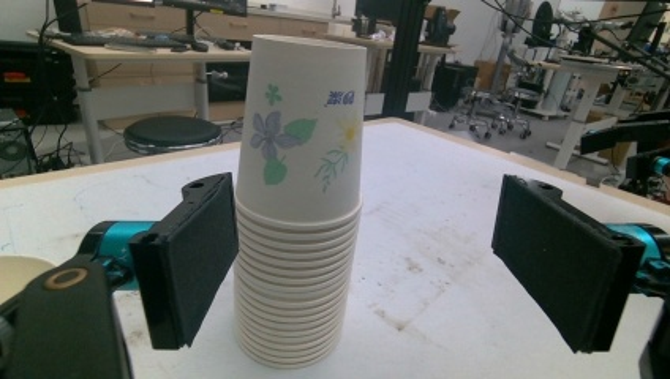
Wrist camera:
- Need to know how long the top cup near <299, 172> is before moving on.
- 7.9 cm.
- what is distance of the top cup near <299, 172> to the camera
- 15.4 cm.
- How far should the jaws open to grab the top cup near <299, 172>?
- 5.5 cm.
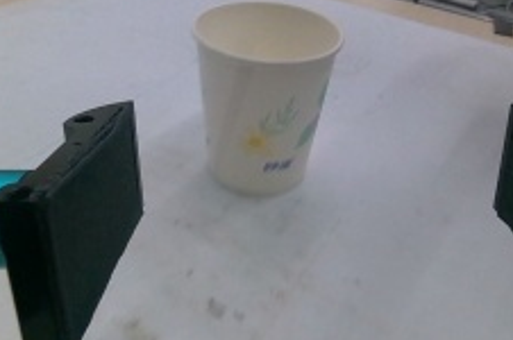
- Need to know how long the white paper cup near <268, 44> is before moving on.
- 9.9 cm.
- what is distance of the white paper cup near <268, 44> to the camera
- 26.1 cm.
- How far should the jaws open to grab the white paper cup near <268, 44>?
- 5.5 cm.
